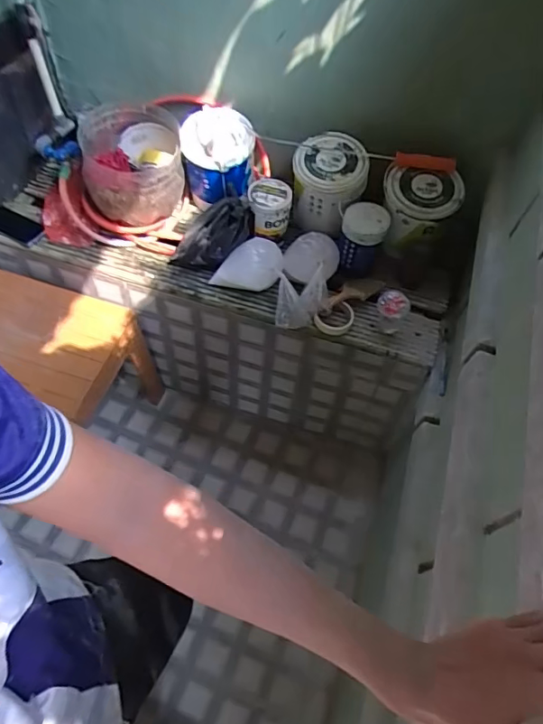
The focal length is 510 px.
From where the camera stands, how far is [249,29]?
112.7cm

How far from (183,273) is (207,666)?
3.319 ft

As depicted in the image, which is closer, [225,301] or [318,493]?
[225,301]

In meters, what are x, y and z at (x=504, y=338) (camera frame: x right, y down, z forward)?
(0.404, -0.041, 0.891)

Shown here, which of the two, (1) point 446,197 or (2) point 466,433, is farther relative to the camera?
(1) point 446,197

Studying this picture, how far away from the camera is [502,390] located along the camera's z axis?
83.5cm

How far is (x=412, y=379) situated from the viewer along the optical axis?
127.1 centimetres

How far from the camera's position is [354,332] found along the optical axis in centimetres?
124.0

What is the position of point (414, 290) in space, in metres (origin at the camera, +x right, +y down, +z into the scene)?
(0.368, -0.185, 1.323)

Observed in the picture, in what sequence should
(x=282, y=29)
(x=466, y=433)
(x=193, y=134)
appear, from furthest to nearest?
(x=193, y=134)
(x=282, y=29)
(x=466, y=433)

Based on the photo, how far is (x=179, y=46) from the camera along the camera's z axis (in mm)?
1221

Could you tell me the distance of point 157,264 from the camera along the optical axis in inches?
51.09

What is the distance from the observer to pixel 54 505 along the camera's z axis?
1.253 ft

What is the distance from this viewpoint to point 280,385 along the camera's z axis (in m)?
1.495

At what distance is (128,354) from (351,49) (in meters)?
0.868

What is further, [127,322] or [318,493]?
[318,493]

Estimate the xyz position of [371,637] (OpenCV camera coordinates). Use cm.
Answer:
(7.8, 21.6, 40.2)

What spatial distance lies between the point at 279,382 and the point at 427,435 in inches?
18.70

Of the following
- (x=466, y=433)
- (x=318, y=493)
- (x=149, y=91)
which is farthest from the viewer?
(x=318, y=493)

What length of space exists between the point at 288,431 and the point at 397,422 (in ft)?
1.236

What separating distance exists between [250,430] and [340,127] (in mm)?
937

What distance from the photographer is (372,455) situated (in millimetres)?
1620

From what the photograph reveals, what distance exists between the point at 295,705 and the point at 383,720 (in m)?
0.221
